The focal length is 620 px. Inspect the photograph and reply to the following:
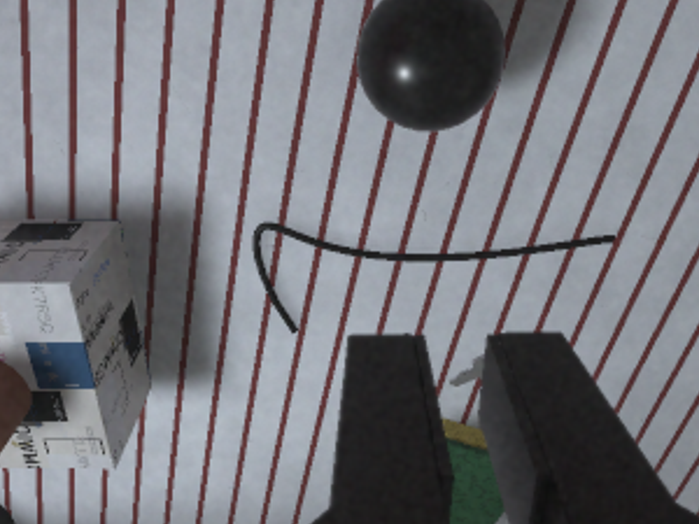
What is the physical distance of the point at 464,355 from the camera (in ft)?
1.33

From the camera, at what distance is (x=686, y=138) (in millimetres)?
334

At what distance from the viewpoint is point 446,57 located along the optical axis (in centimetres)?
25.0

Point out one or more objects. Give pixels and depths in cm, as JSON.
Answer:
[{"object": "box", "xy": [38, 329], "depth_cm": 31.0}, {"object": "ball", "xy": [429, 54], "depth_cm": 25.0}, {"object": "key", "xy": [469, 373], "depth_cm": 40.8}]

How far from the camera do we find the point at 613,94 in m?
0.32

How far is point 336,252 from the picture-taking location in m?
0.37

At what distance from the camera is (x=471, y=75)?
0.840 feet

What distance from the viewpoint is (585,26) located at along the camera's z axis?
0.31m
